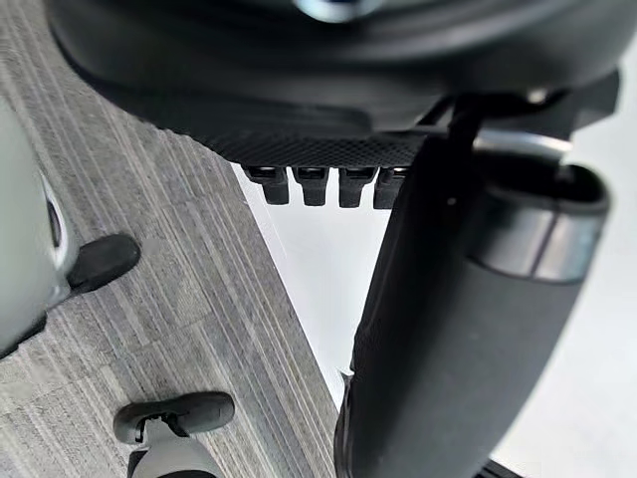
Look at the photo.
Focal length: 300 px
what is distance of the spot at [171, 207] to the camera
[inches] Approximately 21.6 in.
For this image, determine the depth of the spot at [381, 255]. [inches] The spot at [381, 255] sits about 2.4 in away.
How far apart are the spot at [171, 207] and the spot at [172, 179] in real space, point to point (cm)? I get 5.2 cm.
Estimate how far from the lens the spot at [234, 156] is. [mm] Approximately 84 mm.
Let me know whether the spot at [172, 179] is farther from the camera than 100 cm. No.
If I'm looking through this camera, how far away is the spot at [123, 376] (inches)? That's 20.0 in.
